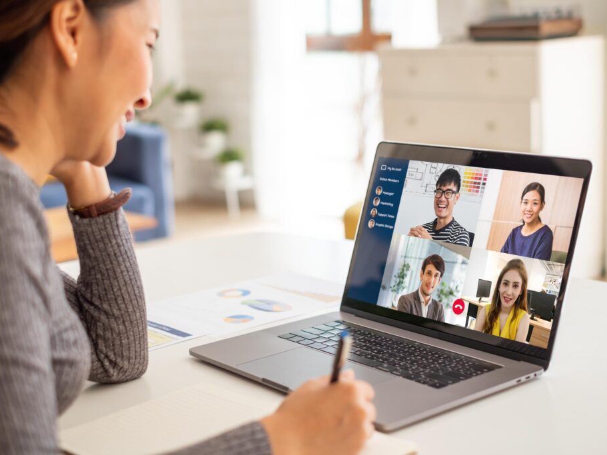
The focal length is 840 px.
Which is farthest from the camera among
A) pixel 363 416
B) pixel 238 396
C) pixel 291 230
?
pixel 291 230

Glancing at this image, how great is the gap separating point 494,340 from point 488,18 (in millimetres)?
3059

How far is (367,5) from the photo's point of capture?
496 cm

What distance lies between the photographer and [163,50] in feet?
20.0

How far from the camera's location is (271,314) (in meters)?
1.33

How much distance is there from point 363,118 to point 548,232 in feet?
13.1

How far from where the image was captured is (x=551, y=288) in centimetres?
103

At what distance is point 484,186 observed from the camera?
113 cm

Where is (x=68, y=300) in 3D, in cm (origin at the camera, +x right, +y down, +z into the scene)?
(-32, 10, 114)

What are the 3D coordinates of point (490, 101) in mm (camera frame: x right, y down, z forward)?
(798, -536, 3569)

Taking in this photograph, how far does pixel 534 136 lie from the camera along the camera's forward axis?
3.48 m

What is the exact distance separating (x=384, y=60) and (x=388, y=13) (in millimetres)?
1104

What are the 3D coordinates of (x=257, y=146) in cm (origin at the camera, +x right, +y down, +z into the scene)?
(-30, -54, 554)

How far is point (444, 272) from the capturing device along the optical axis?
1.13 meters

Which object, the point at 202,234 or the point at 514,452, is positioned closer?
the point at 514,452

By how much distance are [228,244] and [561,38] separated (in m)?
2.28

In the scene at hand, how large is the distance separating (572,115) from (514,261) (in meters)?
2.71

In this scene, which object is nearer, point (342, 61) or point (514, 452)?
point (514, 452)

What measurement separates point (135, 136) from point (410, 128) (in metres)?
1.61

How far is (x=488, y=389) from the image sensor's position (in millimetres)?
962

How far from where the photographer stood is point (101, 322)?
3.66 feet

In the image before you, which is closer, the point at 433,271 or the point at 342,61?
the point at 433,271

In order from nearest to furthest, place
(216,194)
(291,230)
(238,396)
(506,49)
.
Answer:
(238,396)
(506,49)
(291,230)
(216,194)
